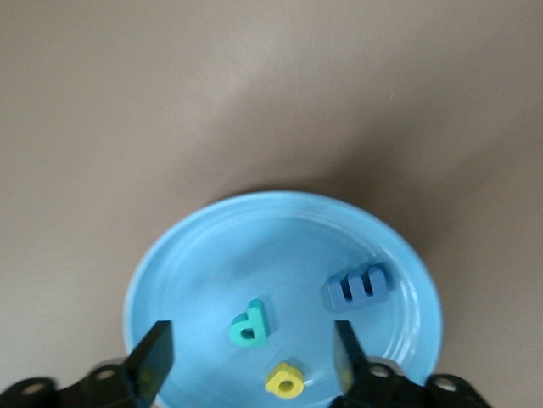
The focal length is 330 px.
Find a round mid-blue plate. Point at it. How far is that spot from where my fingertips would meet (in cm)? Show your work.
Where the fingertips would meet: pixel (253, 332), depth ≈ 16.4 cm
Round mid-blue plate: pixel (272, 246), depth ≈ 20.6 cm
Ahead = object depth - fingertip depth = 20.6 - 16.4 = 4.2 cm
Right of the fingertips ≈ 0.9 cm
Down from the fingertips ≈ -3.8 cm
Distance = √(ahead² + right² + down²) = √(4.2² + 0.9² + (-3.8)²) = 5.7 cm
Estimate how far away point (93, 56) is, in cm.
18.5
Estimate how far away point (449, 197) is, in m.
0.201
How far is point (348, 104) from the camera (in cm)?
18.7
